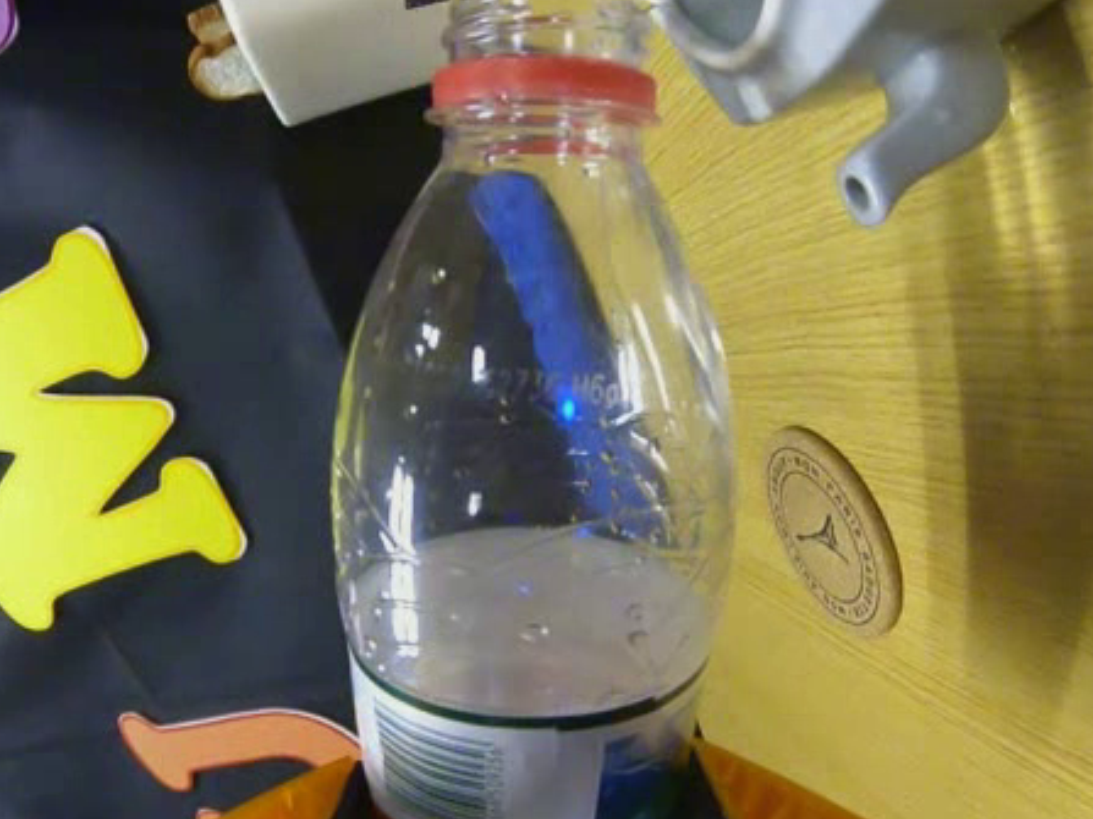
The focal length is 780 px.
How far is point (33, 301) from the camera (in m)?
0.57
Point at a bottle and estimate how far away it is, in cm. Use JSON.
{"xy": [539, 473], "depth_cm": 9.4}
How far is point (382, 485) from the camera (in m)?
0.10
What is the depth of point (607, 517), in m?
0.10
